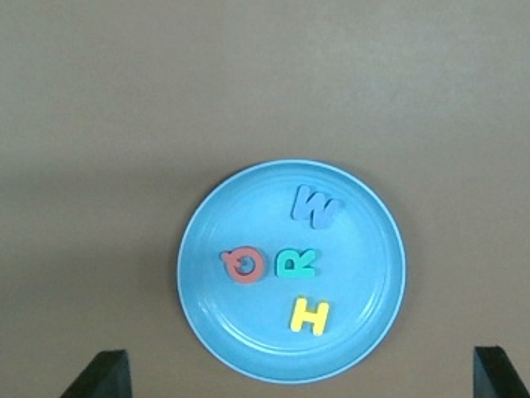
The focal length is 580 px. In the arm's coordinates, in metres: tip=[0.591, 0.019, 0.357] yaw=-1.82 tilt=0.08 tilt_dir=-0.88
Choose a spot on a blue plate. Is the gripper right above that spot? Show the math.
Blue plate: pixel (289, 255)
Going straight down, the gripper lands at: (307, 191)
Error right in the image ≈ -0.016 m
Error up in the image ≈ -0.057 m
Image right, in the arm's axes = (cos(yaw), sin(yaw)) = (cos(-1.82), sin(-1.82)) = (-0.247, -0.969)
Image up, in the arm's axes = (-sin(yaw), cos(yaw)) = (0.969, -0.247)
Move = error right * image right + error up * image up = -0.016 * (-0.247, -0.969) + (-0.057) * (0.969, -0.247) = (-0.051, 0.030) m
Goal = tip + move = (0.591, 0.019) + (-0.051, 0.030) = (0.540, 0.049) m
Length of the move = sqrt((-0.051)^2 + 0.030^2) = 0.059 m
Lined up (within 0.02 m)? 0.059 >= 0.02, so no
